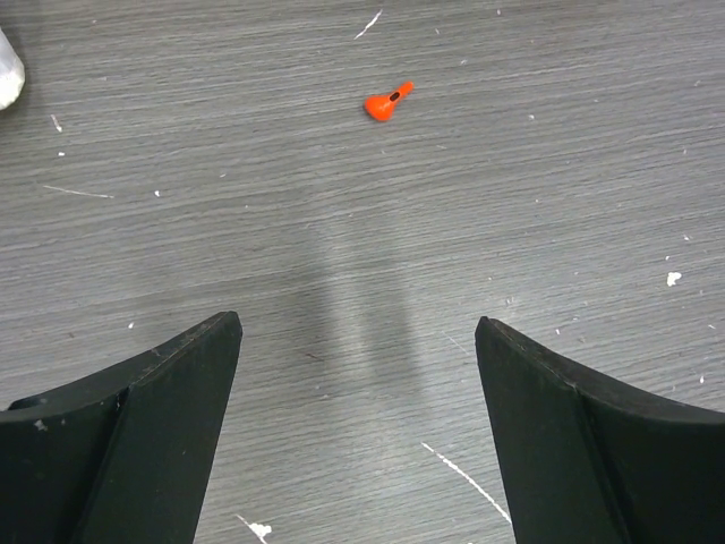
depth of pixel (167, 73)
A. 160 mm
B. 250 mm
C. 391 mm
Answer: B.
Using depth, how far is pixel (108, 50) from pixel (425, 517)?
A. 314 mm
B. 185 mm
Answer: A.
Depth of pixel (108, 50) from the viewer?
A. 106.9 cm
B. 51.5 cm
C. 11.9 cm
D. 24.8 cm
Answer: D.
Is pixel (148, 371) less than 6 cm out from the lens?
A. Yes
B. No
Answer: B.
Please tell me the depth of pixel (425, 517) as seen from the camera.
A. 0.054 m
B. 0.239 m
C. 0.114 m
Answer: B.
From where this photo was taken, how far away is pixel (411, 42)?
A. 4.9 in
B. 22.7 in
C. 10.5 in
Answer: C.
